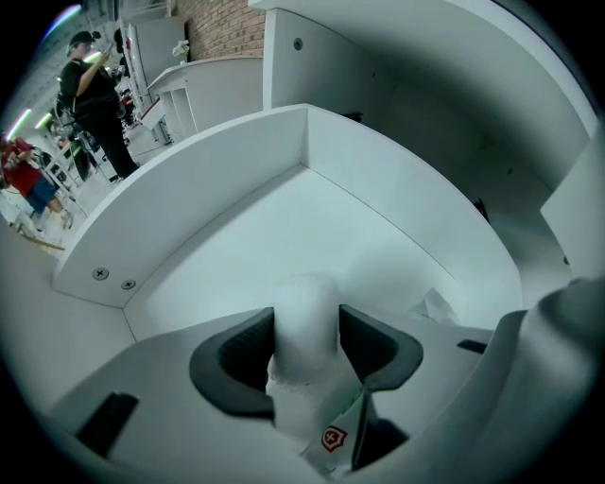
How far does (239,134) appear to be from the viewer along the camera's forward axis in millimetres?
96

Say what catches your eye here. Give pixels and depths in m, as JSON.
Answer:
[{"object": "open desk drawer", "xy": [217, 179], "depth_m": 0.108}]

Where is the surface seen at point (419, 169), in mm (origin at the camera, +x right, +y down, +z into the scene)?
(109, -67, 105)

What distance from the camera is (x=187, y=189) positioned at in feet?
0.29

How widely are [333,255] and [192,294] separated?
0.13 metres

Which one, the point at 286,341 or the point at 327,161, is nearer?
the point at 286,341

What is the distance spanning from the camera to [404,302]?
119mm

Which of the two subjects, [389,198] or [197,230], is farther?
[389,198]

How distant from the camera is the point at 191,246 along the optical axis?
0.12 m

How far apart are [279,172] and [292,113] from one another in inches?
2.77

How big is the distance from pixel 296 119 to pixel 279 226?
4.74 inches

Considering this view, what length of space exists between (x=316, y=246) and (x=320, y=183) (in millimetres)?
91

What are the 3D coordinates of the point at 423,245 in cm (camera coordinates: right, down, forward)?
(14.7, 0.6, 14.6)

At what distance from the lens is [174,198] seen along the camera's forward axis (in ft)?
0.28

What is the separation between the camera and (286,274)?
0.12 m

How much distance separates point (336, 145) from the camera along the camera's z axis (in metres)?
0.15

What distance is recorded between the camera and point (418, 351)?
0.04 meters

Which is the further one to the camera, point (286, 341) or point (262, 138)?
point (262, 138)
